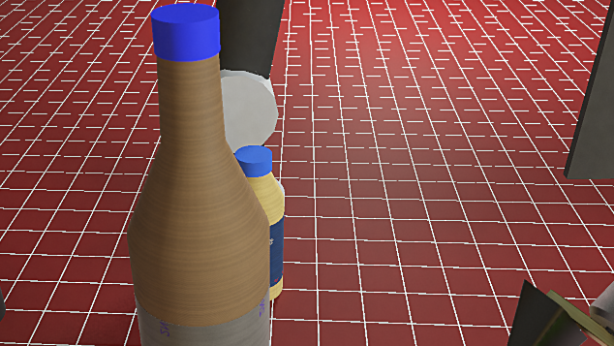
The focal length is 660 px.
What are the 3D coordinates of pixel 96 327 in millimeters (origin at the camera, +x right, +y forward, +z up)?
(-176, 541, -129)

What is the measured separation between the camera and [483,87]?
1009 mm

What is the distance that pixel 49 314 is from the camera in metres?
0.55

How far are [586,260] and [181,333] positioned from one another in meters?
0.45

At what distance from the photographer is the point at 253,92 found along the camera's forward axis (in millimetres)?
577

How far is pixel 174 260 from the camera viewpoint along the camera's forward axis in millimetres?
317

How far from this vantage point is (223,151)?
320mm

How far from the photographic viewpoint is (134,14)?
1.29 metres

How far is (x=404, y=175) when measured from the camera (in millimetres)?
776

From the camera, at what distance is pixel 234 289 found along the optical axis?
0.33 m

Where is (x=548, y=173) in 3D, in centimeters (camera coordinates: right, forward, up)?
(28.0, 79.2, -0.1)

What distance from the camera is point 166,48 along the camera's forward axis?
287mm

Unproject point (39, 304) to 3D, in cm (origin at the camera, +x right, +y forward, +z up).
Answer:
(-23.4, 56.2, -11.5)

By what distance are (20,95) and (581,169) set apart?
75.4cm
